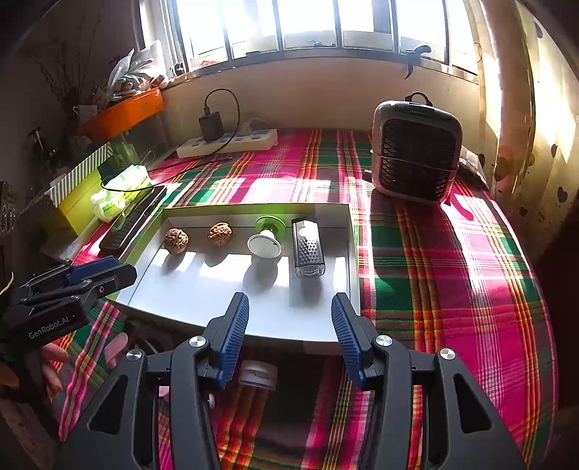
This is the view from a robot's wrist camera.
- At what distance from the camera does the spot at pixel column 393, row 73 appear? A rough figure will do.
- 365 millimetres.
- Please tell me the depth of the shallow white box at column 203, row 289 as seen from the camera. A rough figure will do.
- The shallow white box at column 203, row 289 sits about 212 millimetres away.
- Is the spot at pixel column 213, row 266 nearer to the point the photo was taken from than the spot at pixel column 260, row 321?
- No.
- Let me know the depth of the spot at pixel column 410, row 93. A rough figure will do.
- Roughly 384 millimetres.
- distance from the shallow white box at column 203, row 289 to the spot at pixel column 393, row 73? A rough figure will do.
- 576 millimetres or so.
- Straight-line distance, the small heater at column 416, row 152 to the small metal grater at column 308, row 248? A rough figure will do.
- It comes to 177 millimetres.
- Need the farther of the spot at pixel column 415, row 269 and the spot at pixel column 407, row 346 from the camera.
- The spot at pixel column 415, row 269 is further away.
